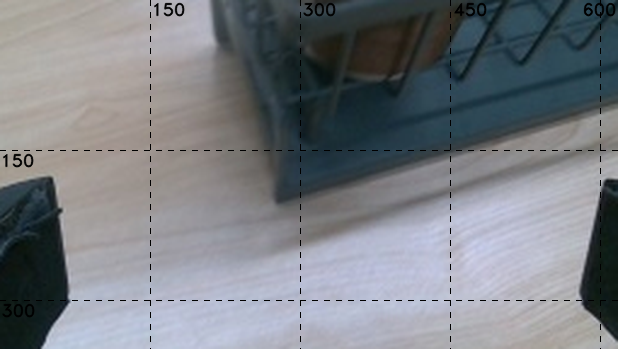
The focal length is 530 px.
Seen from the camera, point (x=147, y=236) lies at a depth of twenty-one centimetres.
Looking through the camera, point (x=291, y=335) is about twenty centimetres away.
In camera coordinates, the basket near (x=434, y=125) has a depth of twenty-three centimetres.
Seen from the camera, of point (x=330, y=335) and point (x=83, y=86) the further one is point (x=83, y=86).
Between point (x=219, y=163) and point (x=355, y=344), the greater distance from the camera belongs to point (x=219, y=163).
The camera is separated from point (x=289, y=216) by twenty-two centimetres.
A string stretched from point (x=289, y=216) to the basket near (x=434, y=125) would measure seven centimetres.
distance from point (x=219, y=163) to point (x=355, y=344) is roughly nine centimetres
